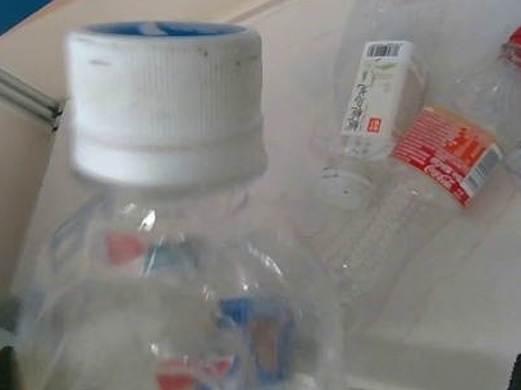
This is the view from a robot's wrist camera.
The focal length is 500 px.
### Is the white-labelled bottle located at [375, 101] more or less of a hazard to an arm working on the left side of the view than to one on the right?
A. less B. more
A.

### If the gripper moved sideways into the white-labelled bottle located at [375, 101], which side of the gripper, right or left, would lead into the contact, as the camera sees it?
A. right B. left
A.

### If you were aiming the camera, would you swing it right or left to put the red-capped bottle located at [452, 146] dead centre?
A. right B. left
A.

